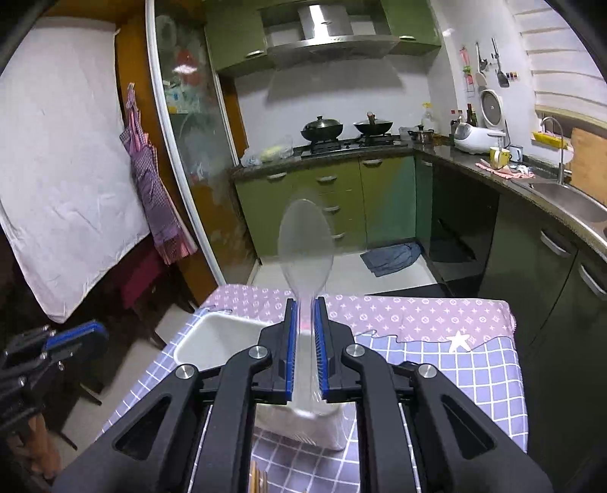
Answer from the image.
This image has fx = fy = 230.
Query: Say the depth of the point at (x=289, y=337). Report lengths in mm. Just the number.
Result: 89
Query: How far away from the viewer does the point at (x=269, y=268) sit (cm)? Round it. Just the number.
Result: 191
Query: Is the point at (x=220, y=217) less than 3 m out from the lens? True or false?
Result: True.
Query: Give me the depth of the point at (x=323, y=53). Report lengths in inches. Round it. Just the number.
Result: 51
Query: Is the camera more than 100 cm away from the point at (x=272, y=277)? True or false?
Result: True.
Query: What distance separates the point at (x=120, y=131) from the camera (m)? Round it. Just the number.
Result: 0.85
